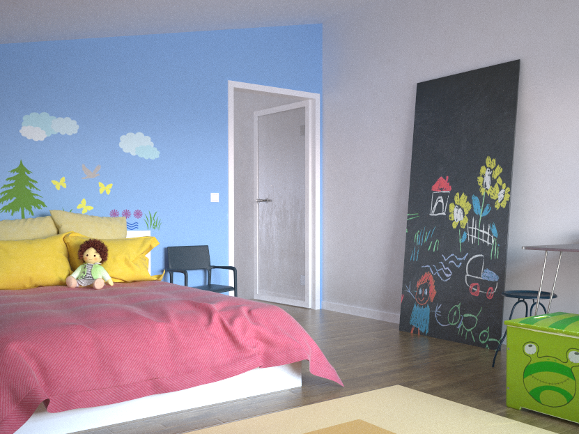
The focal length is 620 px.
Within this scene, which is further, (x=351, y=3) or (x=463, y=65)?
(x=351, y=3)

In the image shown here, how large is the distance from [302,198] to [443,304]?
209 centimetres

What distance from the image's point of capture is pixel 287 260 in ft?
21.0

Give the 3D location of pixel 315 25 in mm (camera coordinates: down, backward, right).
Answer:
(-1873, -6076, 253)

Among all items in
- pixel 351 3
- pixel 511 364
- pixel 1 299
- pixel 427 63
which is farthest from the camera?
pixel 351 3

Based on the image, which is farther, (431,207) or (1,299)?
(431,207)

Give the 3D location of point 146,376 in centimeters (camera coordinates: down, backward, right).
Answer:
(71, -275, -64)

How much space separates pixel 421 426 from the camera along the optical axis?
8.70 ft

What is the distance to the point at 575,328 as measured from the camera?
8.96 ft

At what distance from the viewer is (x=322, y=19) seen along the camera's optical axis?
5.93m

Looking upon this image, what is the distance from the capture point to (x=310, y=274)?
6122 millimetres

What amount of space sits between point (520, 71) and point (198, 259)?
2917 millimetres

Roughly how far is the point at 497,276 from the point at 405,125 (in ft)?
5.23

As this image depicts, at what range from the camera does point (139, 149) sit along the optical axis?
16.5 feet

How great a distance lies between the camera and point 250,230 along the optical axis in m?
7.23

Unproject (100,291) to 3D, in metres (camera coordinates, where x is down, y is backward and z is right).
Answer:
(0.45, -3.74, -1.14)

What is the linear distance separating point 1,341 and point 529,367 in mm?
2326

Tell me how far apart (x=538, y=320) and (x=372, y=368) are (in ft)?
3.67

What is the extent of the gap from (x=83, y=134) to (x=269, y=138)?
231cm

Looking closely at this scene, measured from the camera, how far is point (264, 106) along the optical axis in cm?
699

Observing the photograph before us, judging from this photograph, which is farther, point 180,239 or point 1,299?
point 180,239

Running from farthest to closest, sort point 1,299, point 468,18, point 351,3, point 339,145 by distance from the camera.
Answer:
1. point 339,145
2. point 351,3
3. point 468,18
4. point 1,299

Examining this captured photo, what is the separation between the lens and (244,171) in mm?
7332
